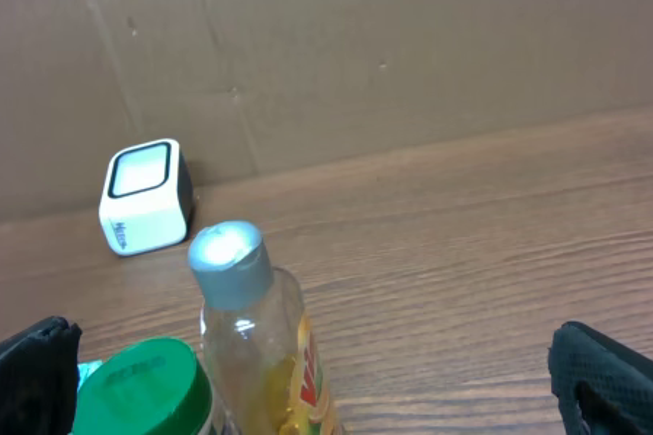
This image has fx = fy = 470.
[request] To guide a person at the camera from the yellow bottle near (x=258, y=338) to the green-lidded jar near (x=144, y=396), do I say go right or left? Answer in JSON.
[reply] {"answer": "left"}
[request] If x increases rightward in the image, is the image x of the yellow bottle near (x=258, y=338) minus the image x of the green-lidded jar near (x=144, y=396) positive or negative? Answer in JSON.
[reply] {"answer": "positive"}
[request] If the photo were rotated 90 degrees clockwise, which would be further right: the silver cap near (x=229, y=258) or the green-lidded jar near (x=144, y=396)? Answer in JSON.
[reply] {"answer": "the silver cap"}
